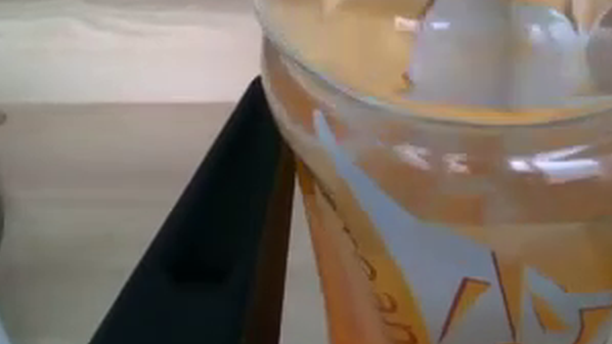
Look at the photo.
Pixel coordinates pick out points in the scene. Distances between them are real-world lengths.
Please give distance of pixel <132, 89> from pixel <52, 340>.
From pixel <132, 89> to pixel <52, 340> it is 27.3 cm.
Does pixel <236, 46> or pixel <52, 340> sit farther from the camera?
Comparing how far pixel <236, 46> and pixel <52, 340> are from the camera, the farther is pixel <236, 46>.
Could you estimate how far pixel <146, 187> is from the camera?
Pixel <146, 187> sits 51.1 cm from the camera.
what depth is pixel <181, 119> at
Measured from the camera, pixel <181, 119> is 58.8 cm away.
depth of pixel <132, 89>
The scene depth at pixel <132, 89> is 61.4 cm.
